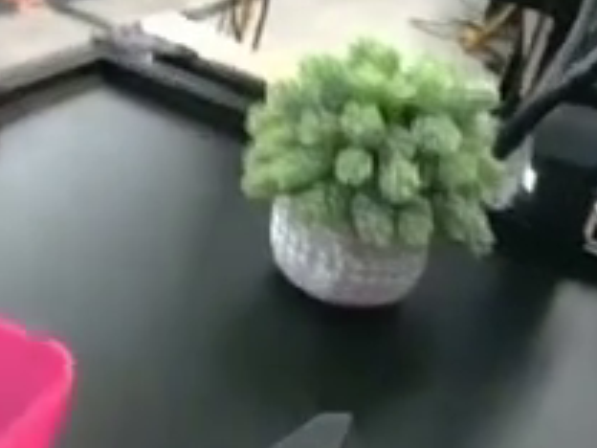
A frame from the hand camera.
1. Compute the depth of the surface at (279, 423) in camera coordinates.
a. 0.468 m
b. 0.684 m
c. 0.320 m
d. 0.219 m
a.
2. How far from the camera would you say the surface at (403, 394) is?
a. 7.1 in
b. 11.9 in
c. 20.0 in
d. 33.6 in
c.
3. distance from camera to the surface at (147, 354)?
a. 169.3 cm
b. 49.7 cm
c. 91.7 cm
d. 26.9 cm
b.
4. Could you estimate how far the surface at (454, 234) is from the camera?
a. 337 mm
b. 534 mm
b.
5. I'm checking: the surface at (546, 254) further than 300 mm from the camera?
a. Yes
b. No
a.
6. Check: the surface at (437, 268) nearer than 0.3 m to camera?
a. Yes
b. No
b.
